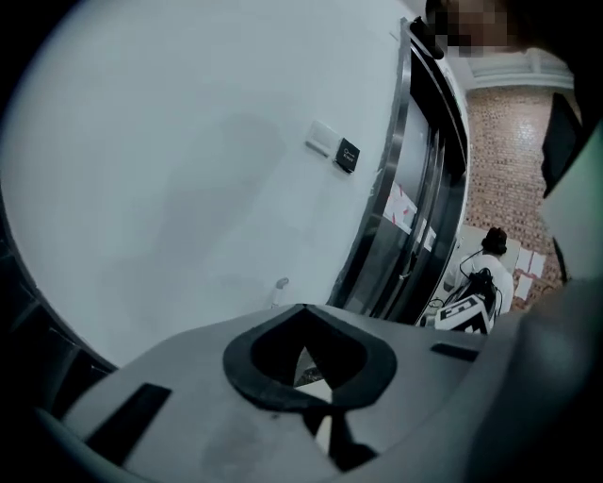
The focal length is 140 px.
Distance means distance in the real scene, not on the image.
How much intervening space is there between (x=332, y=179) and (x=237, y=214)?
0.997 feet

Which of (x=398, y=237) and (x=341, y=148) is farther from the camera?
(x=398, y=237)

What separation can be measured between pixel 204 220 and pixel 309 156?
13.16 inches

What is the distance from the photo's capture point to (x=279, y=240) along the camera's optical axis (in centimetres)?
41.1

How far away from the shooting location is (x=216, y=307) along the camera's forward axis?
378 mm

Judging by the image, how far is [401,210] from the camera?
1010 millimetres

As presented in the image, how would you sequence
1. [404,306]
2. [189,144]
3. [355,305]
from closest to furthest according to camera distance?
[189,144]
[355,305]
[404,306]

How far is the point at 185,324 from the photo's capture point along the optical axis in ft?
1.127

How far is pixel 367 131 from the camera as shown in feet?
1.427

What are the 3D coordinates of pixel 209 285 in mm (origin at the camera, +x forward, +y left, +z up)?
(355, 263, -127)

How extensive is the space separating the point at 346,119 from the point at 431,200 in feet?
4.954

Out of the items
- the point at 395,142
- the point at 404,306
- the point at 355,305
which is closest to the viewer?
the point at 395,142

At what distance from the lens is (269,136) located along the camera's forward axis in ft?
1.047

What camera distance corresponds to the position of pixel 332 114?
1.198ft

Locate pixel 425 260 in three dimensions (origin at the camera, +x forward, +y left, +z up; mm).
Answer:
(1713, -1823, -296)

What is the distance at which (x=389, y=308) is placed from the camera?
1.411 m

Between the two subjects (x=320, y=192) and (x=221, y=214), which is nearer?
(x=221, y=214)

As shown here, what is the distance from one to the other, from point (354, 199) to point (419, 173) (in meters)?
1.153

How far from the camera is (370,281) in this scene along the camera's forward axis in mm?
1076

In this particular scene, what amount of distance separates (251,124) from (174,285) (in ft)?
1.558

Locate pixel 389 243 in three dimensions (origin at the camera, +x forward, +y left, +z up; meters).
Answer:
(1.048, -0.708, -0.024)

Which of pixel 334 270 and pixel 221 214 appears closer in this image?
pixel 221 214

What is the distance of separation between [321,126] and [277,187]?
0.238m
